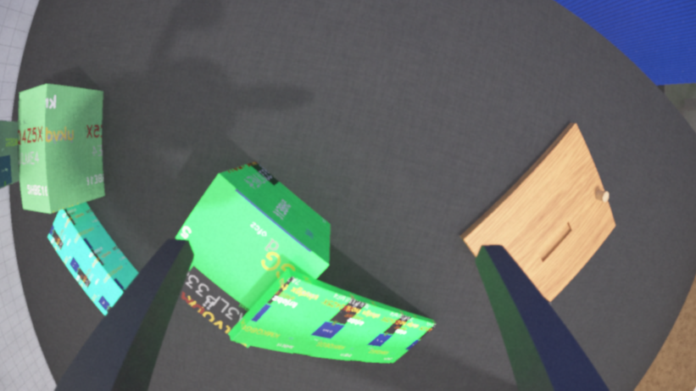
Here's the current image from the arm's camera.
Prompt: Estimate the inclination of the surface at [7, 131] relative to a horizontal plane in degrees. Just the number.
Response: 53

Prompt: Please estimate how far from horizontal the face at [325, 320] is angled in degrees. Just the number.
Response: 29

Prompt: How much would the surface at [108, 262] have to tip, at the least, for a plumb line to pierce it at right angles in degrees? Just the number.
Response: 90

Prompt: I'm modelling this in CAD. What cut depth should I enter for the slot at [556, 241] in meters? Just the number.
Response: 0.004

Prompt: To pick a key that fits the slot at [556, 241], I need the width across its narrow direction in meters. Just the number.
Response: 0.014

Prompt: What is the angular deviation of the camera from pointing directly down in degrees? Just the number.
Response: 12

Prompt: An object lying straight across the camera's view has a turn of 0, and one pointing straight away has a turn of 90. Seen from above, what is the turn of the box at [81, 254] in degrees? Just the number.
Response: 50

